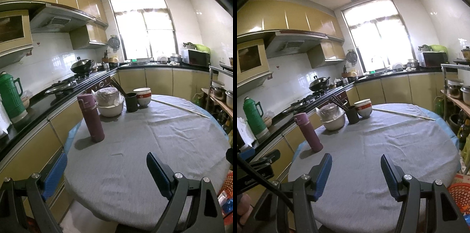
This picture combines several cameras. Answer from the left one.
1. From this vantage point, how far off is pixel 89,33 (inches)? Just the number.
49.2
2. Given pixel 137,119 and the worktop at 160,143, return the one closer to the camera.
worktop at 160,143
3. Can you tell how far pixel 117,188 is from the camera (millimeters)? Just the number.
286
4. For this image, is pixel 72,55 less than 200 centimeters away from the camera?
Yes
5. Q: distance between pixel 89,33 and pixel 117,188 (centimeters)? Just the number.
179.0
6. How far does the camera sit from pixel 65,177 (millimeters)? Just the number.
335
